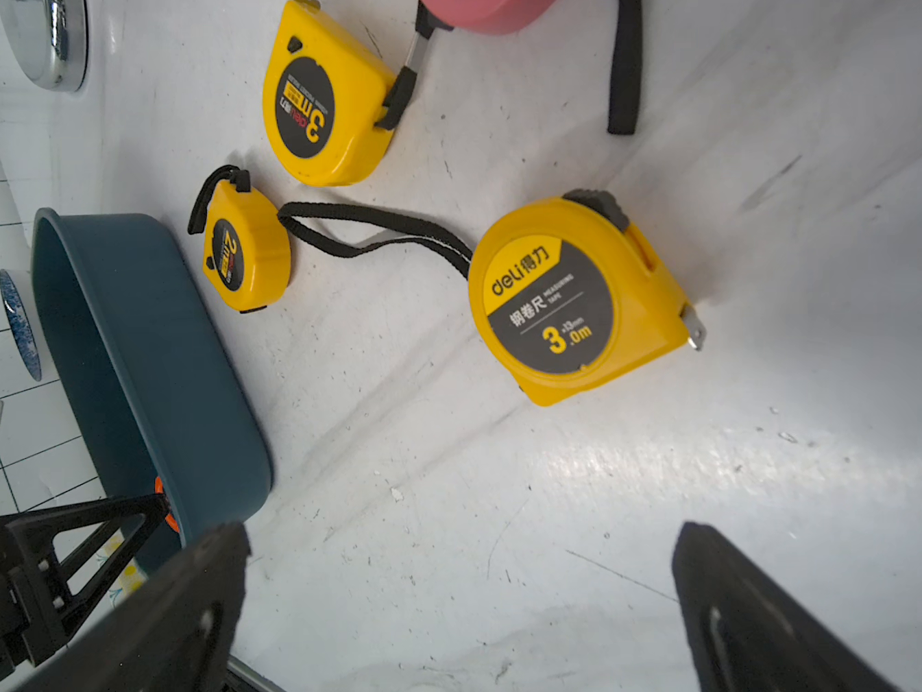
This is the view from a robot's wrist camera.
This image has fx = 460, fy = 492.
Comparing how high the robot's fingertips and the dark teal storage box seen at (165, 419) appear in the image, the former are lower.
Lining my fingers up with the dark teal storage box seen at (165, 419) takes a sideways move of 17.9 centimeters to the left.
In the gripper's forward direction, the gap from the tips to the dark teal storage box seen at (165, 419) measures 15.0 centimeters.
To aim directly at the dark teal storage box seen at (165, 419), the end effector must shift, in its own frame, down.
